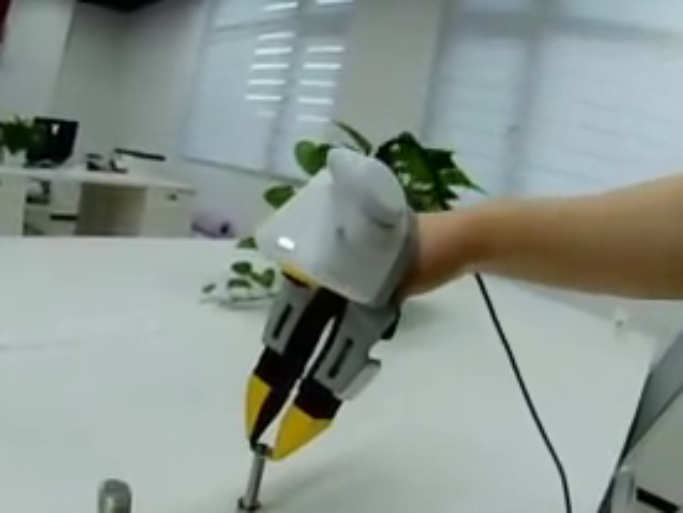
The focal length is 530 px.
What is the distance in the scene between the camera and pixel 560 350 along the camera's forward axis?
46.87 inches

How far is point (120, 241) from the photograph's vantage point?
1.24 m

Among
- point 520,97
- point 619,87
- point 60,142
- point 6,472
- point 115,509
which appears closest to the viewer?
point 115,509

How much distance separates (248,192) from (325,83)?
916 millimetres

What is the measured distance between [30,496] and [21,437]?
3.16 inches

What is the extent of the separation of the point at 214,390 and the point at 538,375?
65.2 centimetres

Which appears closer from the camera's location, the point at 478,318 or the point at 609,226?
the point at 609,226

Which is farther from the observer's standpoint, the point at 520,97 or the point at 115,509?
the point at 520,97

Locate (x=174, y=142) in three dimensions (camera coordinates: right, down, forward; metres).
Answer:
(-1.362, -0.974, 4.146)

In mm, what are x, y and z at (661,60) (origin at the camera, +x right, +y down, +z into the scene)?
(1483, -915, 1954)

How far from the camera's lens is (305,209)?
28.9cm

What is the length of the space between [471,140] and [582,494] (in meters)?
2.24

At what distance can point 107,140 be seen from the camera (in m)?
4.78

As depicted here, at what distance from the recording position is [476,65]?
8.326 ft

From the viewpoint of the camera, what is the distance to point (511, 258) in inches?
13.12

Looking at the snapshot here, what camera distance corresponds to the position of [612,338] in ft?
5.14

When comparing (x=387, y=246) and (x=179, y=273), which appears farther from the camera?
(x=179, y=273)

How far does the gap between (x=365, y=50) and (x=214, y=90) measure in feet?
4.81

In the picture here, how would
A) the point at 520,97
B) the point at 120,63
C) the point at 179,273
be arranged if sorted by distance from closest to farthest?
1. the point at 179,273
2. the point at 520,97
3. the point at 120,63

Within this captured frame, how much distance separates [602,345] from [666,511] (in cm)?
109.7

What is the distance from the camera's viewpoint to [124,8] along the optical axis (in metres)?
4.61

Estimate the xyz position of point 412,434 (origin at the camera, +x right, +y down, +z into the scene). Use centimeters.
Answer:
(8.3, 19.8, 56.5)

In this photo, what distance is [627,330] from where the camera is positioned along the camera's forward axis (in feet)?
6.07
